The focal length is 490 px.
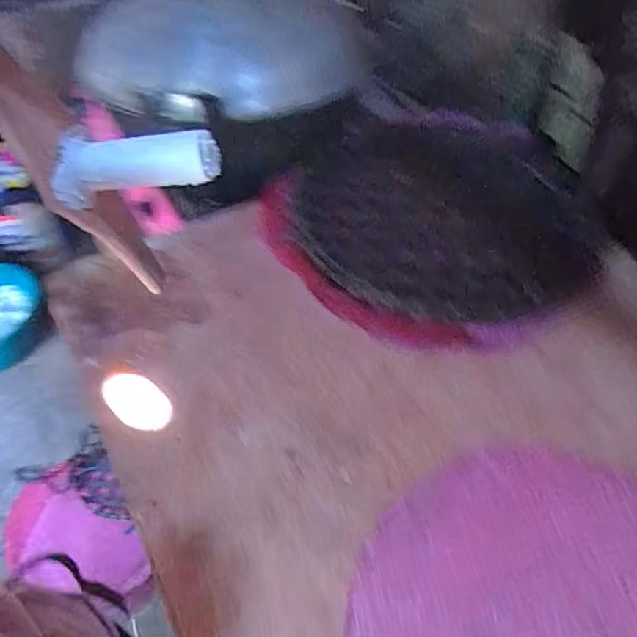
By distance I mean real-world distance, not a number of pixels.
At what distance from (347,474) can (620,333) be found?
38.6cm

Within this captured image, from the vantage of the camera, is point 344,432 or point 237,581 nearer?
point 237,581

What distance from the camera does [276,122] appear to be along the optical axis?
678 millimetres

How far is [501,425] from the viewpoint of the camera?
49.6 cm

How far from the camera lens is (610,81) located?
25.76 inches

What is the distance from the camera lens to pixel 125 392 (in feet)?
1.68

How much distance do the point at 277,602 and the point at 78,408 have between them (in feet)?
4.49

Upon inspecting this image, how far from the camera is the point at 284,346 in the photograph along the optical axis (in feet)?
1.82

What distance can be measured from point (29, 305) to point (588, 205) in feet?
5.95

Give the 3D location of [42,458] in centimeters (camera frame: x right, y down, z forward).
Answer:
(-82.4, 41.8, 147.5)

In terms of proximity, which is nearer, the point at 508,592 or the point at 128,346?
the point at 508,592

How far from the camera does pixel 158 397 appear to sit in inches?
20.15

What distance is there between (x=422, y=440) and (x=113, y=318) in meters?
0.38

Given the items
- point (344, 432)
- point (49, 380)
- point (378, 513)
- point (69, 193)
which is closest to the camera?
point (69, 193)

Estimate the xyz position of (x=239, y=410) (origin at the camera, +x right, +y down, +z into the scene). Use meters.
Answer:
(-0.082, 0.096, 0.513)

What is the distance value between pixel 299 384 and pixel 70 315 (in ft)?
0.93

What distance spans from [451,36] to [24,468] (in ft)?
5.40

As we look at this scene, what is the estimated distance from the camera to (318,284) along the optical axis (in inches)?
23.21

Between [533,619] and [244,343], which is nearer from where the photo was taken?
[533,619]

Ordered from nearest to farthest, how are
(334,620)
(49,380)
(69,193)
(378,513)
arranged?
(69,193) → (334,620) → (378,513) → (49,380)

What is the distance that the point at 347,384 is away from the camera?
540 millimetres

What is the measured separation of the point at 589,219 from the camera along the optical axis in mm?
696

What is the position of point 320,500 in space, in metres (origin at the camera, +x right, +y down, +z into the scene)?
(0.002, 0.167, 0.452)
